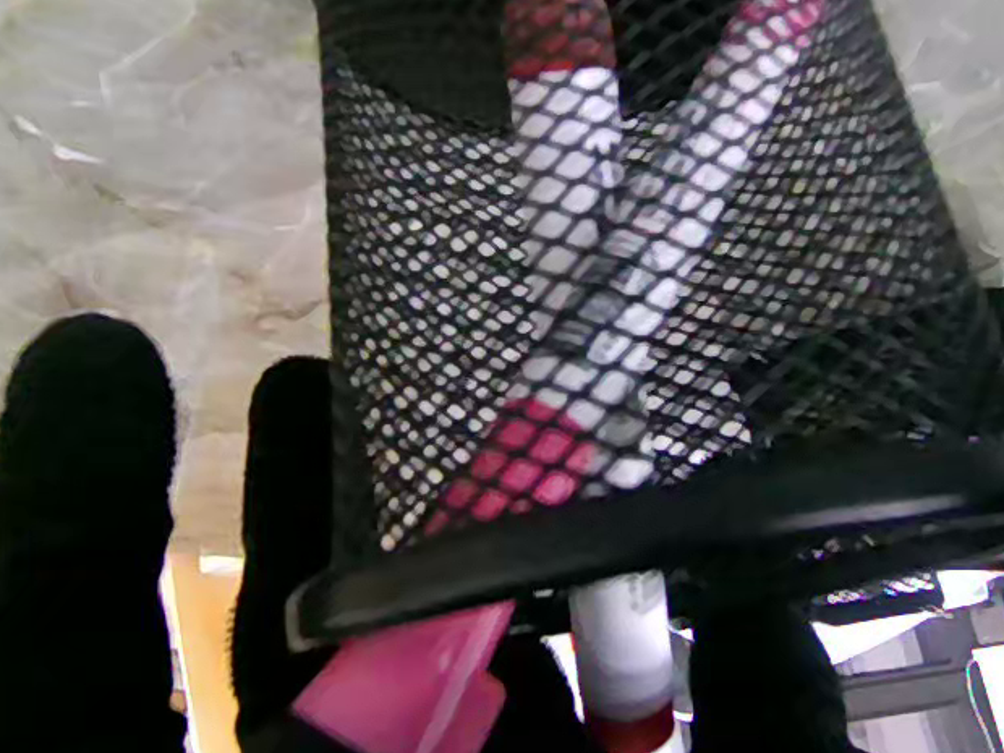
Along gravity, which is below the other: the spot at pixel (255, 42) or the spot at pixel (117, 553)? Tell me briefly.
The spot at pixel (255, 42) is lower.

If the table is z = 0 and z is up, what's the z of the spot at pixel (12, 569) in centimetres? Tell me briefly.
It's 8.6 centimeters up.

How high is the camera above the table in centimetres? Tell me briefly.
It's 10.6 centimeters up.

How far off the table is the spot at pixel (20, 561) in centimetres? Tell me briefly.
It's 8.6 centimeters up.

